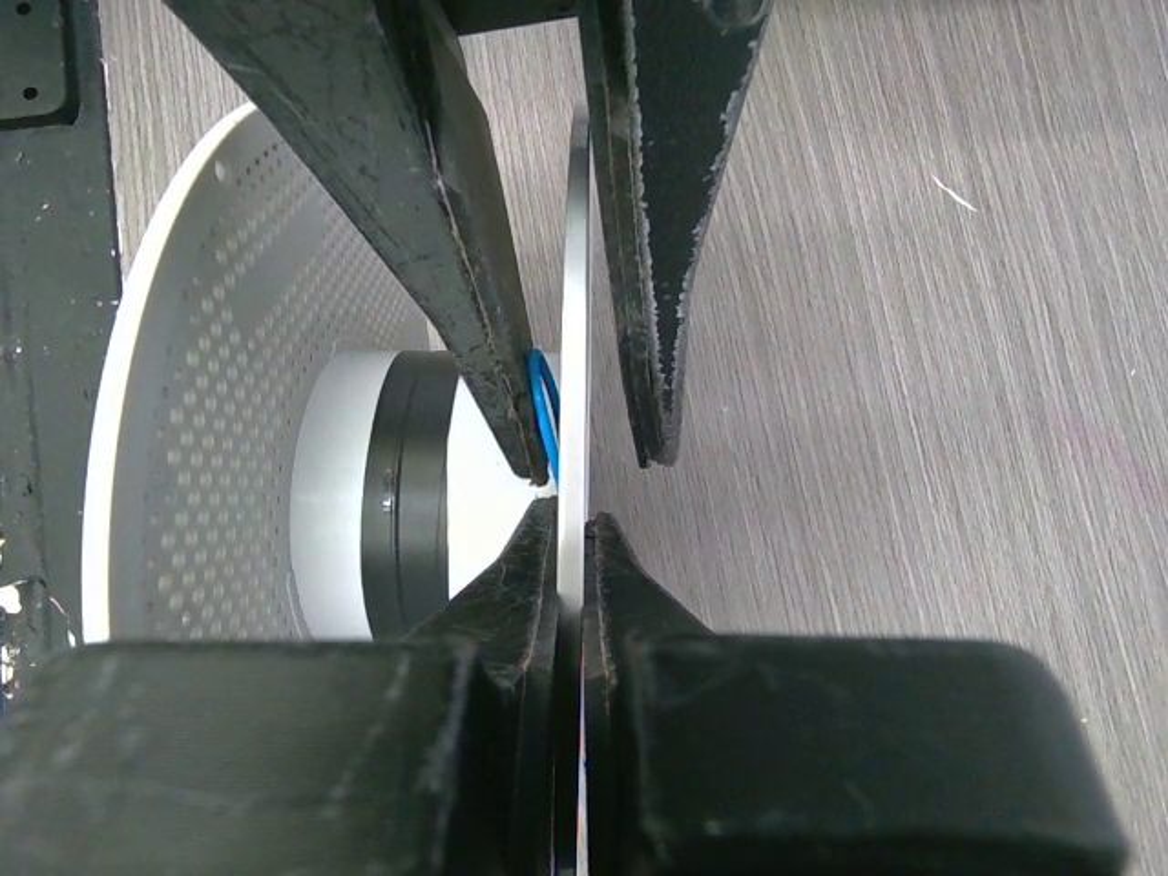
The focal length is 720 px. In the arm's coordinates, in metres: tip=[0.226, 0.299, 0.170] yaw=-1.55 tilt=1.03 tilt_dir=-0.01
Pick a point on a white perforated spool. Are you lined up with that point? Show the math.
White perforated spool: pixel (252, 283)
Spot straight below the gripper: (573, 523)
Offset right in the image ≈ -0.063 m
Offset up in the image ≈ 0.045 m
Image right, in the arm's axes = (cos(yaw), sin(yaw)) = (cos(-1.55), sin(-1.55)) = (0.021, -1.000)
Image up, in the arm's axes = (-sin(yaw), cos(yaw)) = (1.000, 0.021)
Move = offset right · image right + offset up · image up = -0.063 · (0.021, -1.000) + 0.045 · (1.000, 0.021) = (0.044, 0.064) m
Goal = tip + move = (0.226, 0.299) + (0.044, 0.064) = (0.270, 0.363) m
Distance to move = √(0.044² + 0.064²) = 0.078 m
Lined up (within 0.02 m)? 0.078 ≥ 0.02, so no
